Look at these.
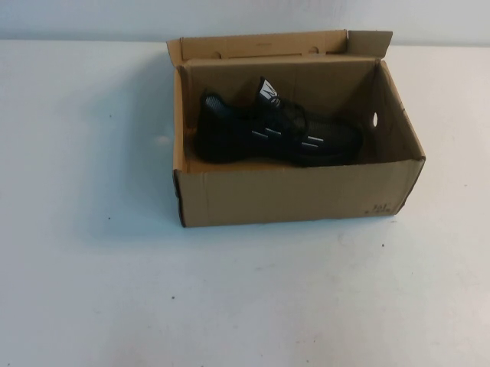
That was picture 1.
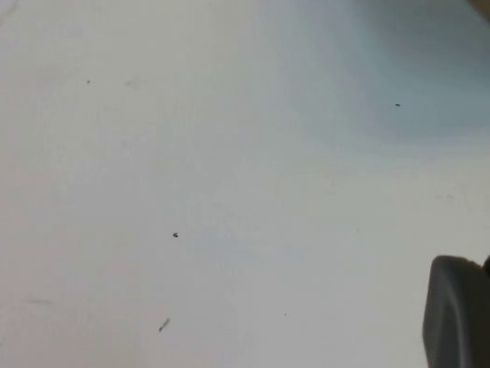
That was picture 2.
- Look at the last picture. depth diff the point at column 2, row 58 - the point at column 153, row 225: 12.4 cm.
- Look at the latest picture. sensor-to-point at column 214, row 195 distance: 30.5 cm.
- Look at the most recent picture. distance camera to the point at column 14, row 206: 30.5 cm.
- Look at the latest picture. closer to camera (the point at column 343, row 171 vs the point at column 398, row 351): The point at column 398, row 351.
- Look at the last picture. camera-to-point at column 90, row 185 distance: 31.5 cm.
